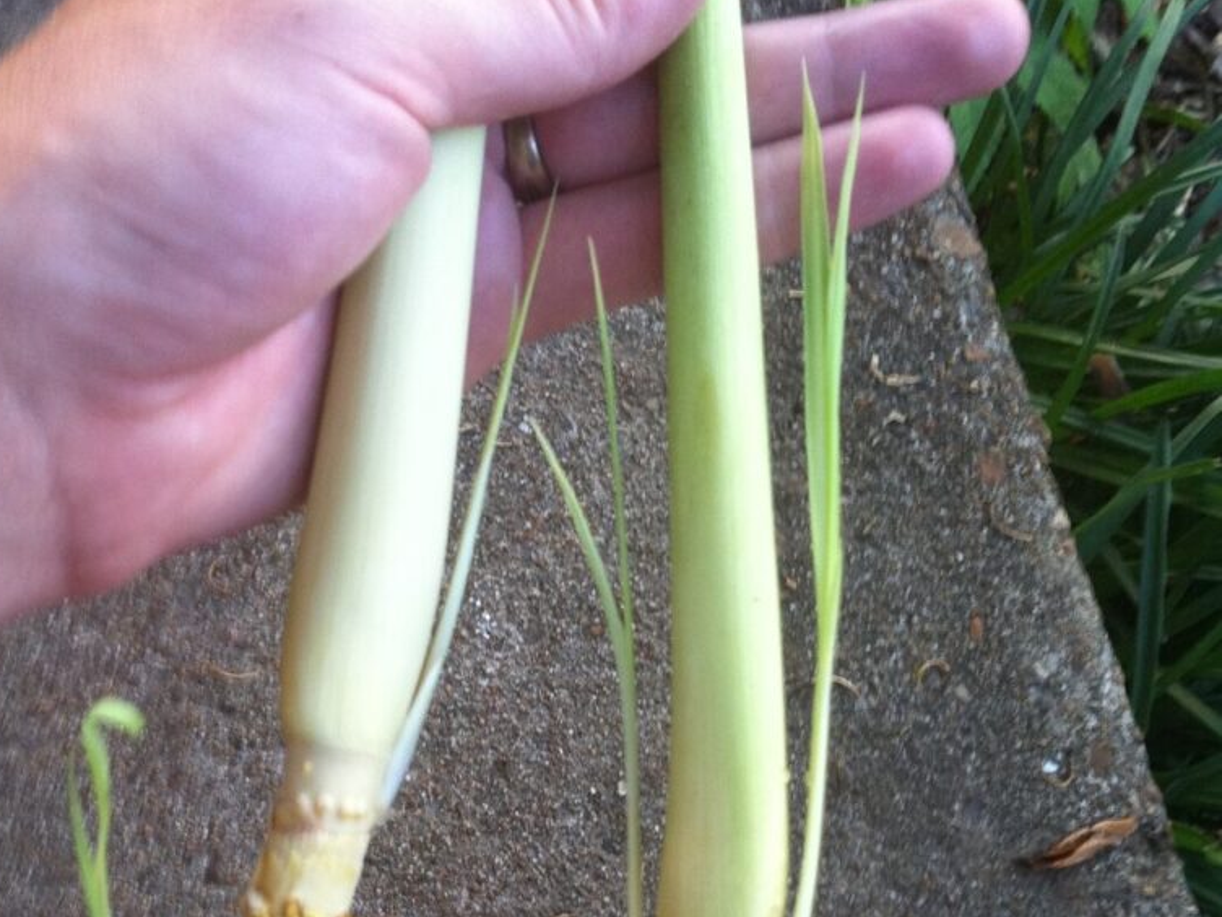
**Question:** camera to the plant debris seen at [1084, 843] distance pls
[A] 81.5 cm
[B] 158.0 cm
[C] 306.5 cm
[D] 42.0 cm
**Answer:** D

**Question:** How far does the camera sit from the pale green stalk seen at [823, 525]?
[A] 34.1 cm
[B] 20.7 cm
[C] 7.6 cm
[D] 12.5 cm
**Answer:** A

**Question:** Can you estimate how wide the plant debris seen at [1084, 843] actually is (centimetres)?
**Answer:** 0.7 cm

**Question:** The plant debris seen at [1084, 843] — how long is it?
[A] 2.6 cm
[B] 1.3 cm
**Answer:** A

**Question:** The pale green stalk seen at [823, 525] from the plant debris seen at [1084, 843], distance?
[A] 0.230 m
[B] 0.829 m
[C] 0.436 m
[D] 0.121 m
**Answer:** D

